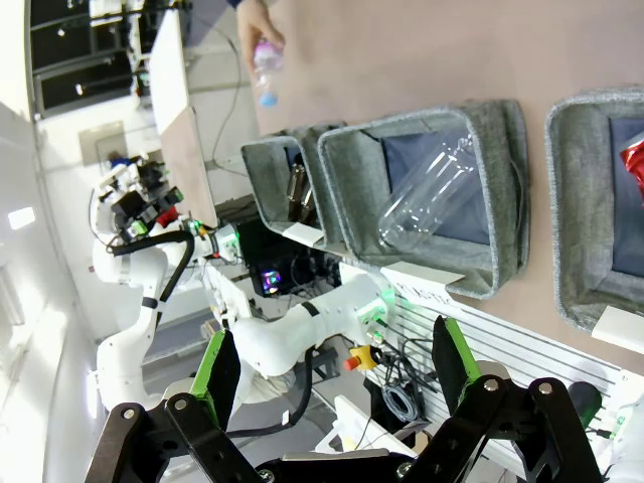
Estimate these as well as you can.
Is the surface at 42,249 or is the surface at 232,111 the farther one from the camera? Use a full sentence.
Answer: In terms of distance to the camera, between the surface at 42,249 and the surface at 232,111 the larger belongs to the surface at 42,249.
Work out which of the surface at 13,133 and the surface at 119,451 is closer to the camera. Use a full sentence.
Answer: Of the surface at 13,133 and the surface at 119,451, nearest the camera position is the surface at 119,451.
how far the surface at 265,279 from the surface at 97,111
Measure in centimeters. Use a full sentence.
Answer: The surface at 265,279 and the surface at 97,111 sit about 381 cm from each other.
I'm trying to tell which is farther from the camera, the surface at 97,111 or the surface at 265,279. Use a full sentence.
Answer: In this photo, of the surface at 97,111 and the surface at 265,279, the more distant one is the surface at 97,111.
